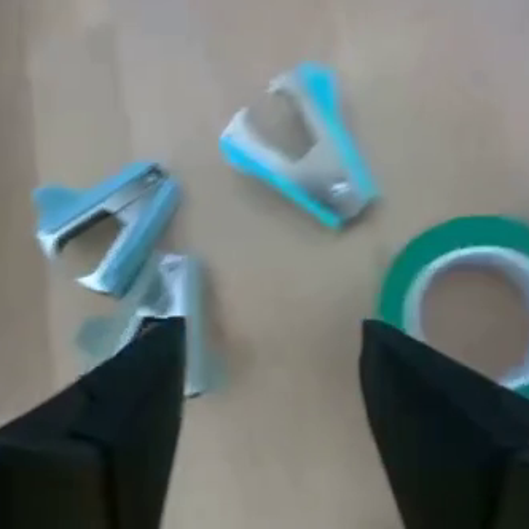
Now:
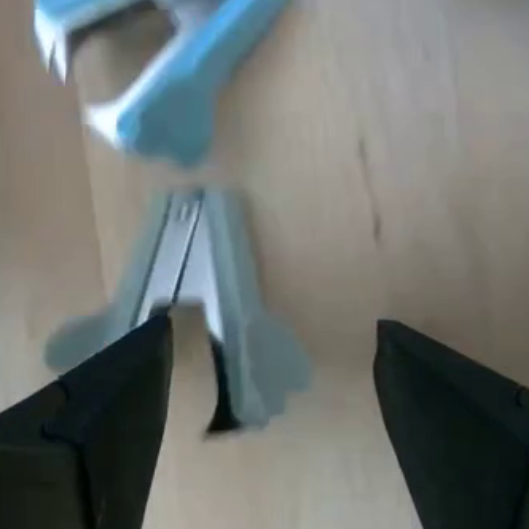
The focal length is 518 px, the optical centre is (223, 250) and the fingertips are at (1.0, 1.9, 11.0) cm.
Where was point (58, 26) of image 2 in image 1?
[52, 238]
